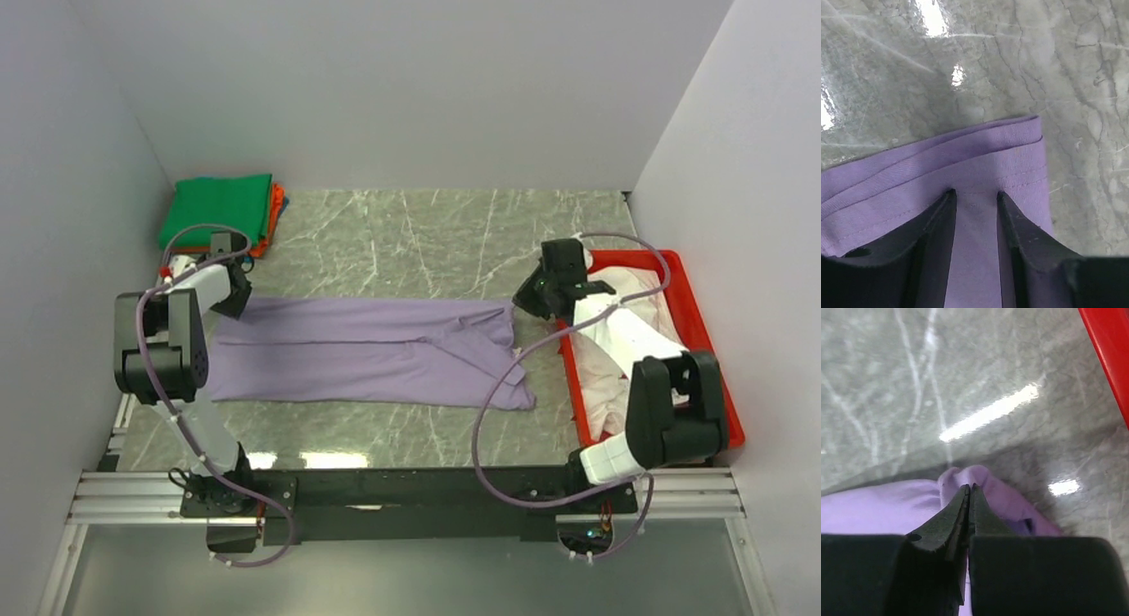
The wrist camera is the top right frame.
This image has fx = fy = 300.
Query: What's the distance from my viewpoint to the hemmed lavender cloth at (895, 183)?
Result: 14.7 cm.
Query: how far is it the hemmed lavender cloth at (895, 183) to pixel (1026, 8)
Result: 10.1 cm.
Query: Looking at this photo, what's the depth of pixel (883, 83)?
Result: 13.3 cm.
Query: By what amount is pixel (1056, 143) deeper than pixel (1026, 8)?
Result: 2.1 cm.
